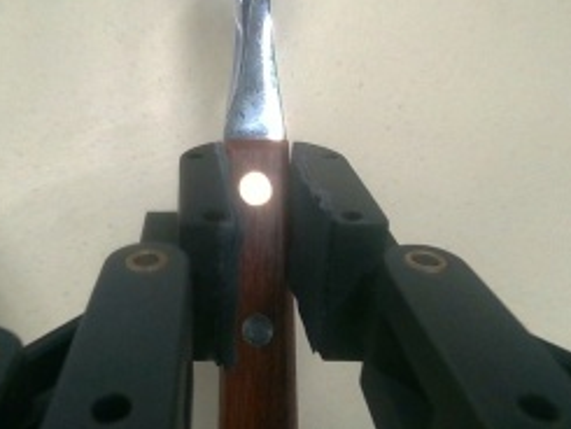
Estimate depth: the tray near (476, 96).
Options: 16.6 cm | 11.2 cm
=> 16.6 cm
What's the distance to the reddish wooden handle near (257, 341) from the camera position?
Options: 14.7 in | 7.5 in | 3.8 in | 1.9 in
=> 3.8 in
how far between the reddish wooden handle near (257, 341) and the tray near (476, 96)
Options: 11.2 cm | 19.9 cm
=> 11.2 cm
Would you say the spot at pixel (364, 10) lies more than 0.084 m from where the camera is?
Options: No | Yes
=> Yes
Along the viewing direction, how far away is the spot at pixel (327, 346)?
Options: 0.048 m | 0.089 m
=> 0.089 m
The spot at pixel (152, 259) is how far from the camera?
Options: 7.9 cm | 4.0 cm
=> 7.9 cm
